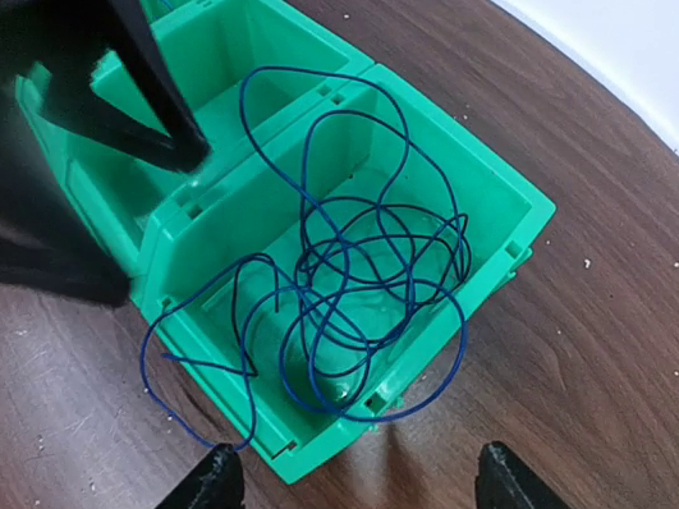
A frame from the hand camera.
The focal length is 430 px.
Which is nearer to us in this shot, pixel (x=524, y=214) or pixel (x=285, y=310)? Pixel (x=524, y=214).
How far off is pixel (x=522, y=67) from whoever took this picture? Around 12.6 in.
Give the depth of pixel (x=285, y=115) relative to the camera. Around 8.0 in.
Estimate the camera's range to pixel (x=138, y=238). Around 9.2 in.
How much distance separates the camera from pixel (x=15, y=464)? Around 8.3 in.
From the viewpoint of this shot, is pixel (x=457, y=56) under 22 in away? Yes.
